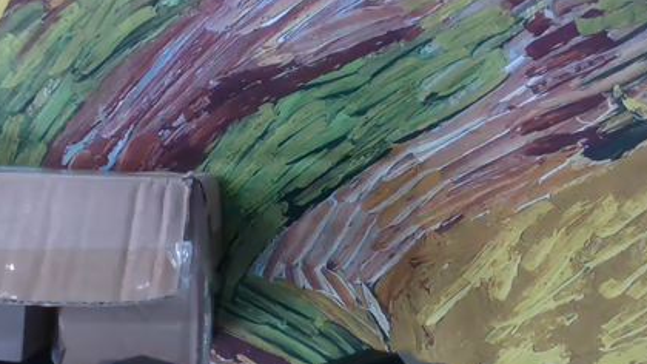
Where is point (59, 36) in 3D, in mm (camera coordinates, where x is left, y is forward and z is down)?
(160, 409, -88)

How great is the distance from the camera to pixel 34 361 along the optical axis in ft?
1.070

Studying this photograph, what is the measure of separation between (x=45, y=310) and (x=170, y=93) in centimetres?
15.3

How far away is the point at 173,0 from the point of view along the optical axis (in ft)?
1.365

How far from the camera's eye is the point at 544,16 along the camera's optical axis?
1.445 feet

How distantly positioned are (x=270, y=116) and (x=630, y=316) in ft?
0.838

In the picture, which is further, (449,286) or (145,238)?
(449,286)

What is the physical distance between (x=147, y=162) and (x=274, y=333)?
0.131 m

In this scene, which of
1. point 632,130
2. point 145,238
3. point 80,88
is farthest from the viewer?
point 632,130

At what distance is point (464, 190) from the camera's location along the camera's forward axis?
43.9cm

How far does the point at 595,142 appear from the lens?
447 millimetres

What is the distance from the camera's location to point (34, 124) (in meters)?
0.409

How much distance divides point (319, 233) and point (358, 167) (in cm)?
4.7

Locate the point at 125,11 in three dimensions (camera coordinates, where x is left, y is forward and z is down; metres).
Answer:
(0.120, 0.413, -0.103)

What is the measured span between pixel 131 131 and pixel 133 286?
0.609 ft

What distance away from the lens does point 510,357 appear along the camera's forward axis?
0.445 metres

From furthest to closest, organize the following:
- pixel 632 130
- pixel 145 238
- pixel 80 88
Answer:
pixel 632 130, pixel 80 88, pixel 145 238

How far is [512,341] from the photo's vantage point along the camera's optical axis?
0.444 m

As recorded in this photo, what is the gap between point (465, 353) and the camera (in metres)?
0.441

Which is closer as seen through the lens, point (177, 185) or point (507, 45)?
point (177, 185)

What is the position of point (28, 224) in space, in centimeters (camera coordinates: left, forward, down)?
(11.3, 26.1, 1.6)
